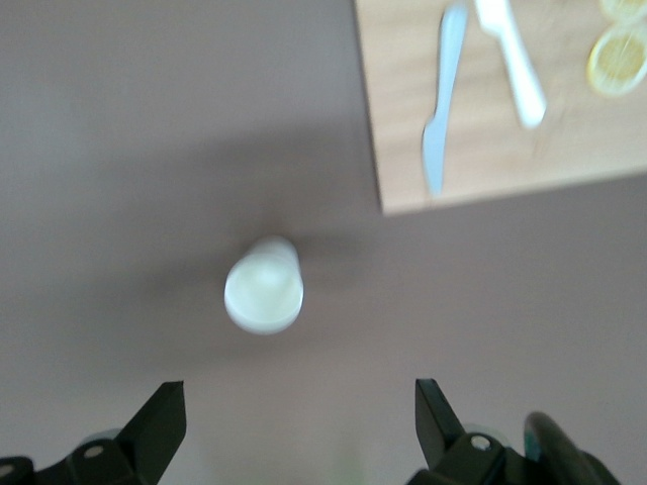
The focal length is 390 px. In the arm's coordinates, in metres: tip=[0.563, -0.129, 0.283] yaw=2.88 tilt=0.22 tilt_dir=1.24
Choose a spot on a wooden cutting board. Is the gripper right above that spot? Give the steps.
Wooden cutting board: pixel (589, 138)
Spot straight below the gripper: (317, 212)
Gap right in the image ≈ 0.284 m
Gap up in the image ≈ 0.079 m
Image right, in the arm's axes = (cos(yaw), sin(yaw)) = (cos(2.88), sin(2.88)) = (-0.966, 0.259)
Image up, in the arm's axes = (-sin(yaw), cos(yaw)) = (-0.259, -0.966)
Move = gap right · image right + gap up · image up = 0.284 · (-0.966, 0.259) + 0.079 · (-0.259, -0.966) = (-0.295, -0.003) m
Goal = tip + move = (0.563, -0.129) + (-0.295, -0.003) = (0.268, -0.132) m
Length of the move = √((-0.295)² + (-0.003)²) = 0.295 m
Lined up (within 0.02 m)? 0.295 ≥ 0.02, so no
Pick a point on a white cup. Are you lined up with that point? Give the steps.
White cup: pixel (264, 287)
Spot straight below the gripper: (317, 212)
Gap right in the image ≈ -0.061 m
Gap up in the image ≈ -0.082 m
Image right, in the arm's axes = (cos(yaw), sin(yaw)) = (cos(2.88), sin(2.88)) = (-0.966, 0.259)
Image up, in the arm's axes = (-sin(yaw), cos(yaw)) = (-0.259, -0.966)
Move = gap right · image right + gap up · image up = -0.061 · (-0.966, 0.259) + (-0.082) · (-0.259, -0.966) = (0.080, 0.063) m
Goal = tip + move = (0.563, -0.129) + (0.080, 0.063) = (0.643, -0.066) m
Length of the move = √(0.080² + 0.063²) = 0.102 m
Lined up (within 0.02 m)? 0.102 ≥ 0.02, so no
